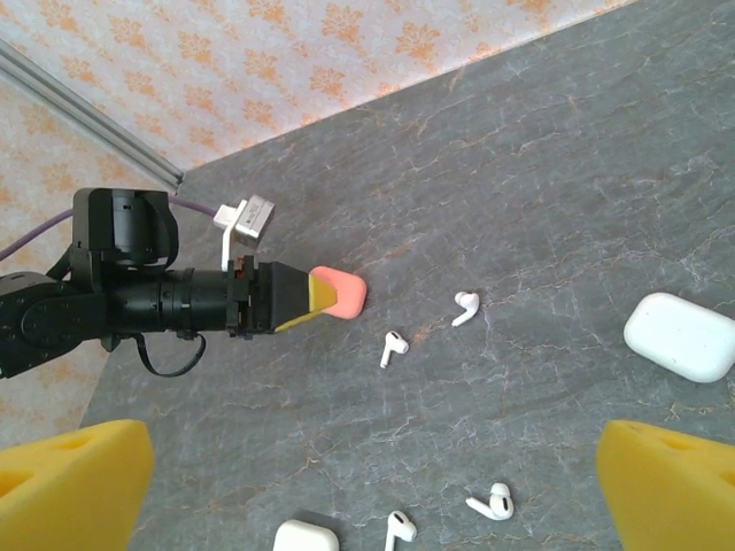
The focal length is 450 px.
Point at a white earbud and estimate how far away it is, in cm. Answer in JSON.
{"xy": [501, 510], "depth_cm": 29.4}
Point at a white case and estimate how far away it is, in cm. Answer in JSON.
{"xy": [672, 332], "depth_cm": 27.7}
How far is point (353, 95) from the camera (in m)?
0.646
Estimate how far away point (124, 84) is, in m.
0.711
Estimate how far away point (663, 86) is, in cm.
38.2
